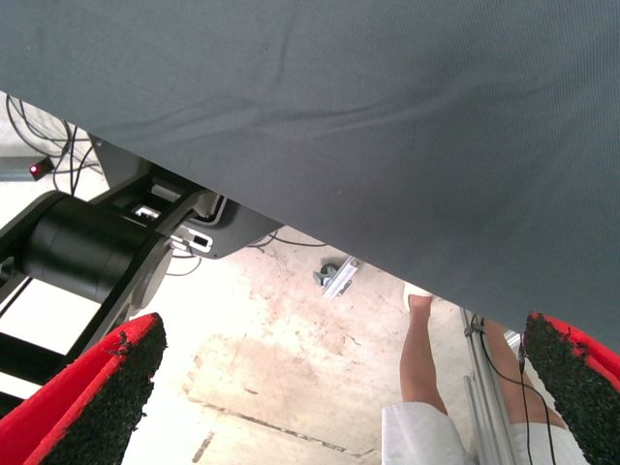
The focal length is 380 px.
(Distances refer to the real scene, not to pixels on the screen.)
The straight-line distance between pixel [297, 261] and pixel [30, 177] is 91 centimetres.
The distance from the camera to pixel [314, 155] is 21 centimetres.
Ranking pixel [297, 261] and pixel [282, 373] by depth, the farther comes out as pixel [282, 373].
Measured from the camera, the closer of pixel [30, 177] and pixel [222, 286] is pixel [30, 177].
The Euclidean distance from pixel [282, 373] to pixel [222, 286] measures 64 centimetres.
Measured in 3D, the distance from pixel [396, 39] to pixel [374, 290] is 136 centimetres.
